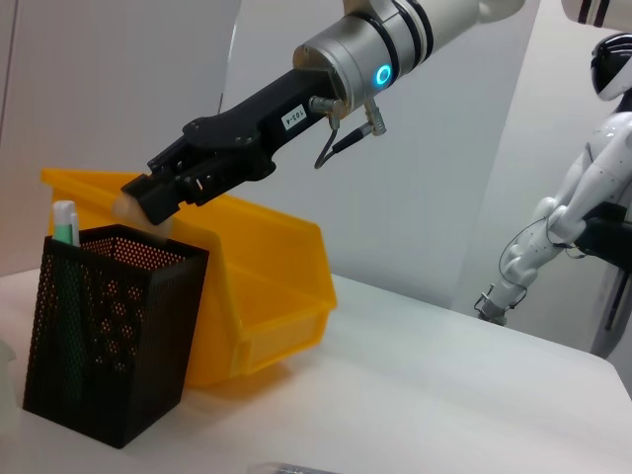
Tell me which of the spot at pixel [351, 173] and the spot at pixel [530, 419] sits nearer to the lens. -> The spot at pixel [530, 419] is the nearer one.
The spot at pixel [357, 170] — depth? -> About 85.2 cm from the camera.
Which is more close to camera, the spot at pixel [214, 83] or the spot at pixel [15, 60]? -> The spot at pixel [15, 60].
